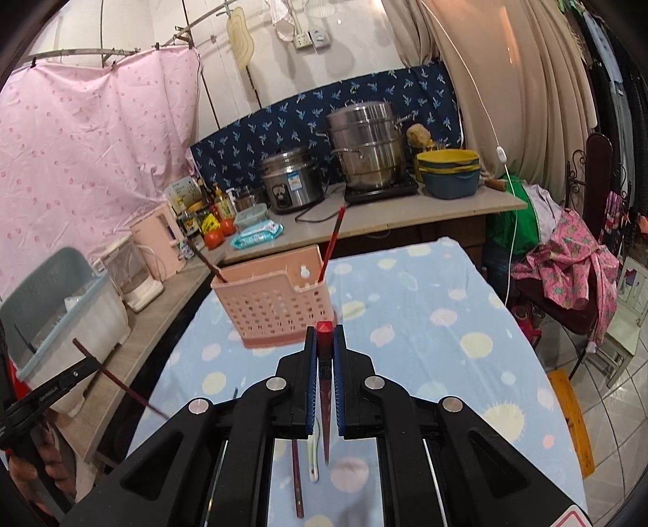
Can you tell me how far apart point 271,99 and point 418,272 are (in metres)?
1.221

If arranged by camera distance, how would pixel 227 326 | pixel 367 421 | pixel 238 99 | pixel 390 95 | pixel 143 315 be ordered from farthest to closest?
pixel 238 99 > pixel 390 95 > pixel 143 315 > pixel 227 326 > pixel 367 421

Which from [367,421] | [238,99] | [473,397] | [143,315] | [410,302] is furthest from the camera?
[238,99]

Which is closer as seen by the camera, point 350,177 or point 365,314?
point 365,314

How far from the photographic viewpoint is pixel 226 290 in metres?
0.389

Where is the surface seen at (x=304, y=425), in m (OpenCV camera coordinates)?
(-0.006, 0.042, 0.061)

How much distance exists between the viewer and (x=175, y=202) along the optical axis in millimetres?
1116

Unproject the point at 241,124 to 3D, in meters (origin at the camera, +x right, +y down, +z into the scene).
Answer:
(-0.447, -0.783, 1.105)

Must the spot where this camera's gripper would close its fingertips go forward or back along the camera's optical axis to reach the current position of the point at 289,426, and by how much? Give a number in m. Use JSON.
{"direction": "back", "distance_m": 0.068}

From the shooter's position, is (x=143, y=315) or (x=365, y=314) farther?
(x=143, y=315)

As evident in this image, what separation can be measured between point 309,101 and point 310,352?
1263 mm

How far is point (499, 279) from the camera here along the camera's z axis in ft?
2.868

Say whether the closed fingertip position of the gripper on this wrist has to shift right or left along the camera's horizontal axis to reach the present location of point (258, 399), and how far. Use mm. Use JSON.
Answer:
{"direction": "left", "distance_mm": 21}

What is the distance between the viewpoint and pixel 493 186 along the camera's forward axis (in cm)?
75.9

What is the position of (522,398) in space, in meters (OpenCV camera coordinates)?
(0.261, 0.167, 0.225)

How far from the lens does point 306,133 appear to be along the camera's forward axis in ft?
3.664

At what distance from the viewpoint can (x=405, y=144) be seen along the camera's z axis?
0.917 meters

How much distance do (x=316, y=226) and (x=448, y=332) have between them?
0.594 meters

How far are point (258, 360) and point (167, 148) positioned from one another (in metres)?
1.207

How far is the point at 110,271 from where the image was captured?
2.177ft

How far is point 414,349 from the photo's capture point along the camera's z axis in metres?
0.360

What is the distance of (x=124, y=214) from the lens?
77.5cm

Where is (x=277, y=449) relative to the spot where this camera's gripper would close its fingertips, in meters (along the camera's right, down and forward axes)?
(-0.066, 0.201, 0.143)

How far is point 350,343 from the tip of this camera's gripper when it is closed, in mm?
297

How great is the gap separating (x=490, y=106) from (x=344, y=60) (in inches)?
30.15

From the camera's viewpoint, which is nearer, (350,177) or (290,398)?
(290,398)

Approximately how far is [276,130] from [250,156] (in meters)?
0.211
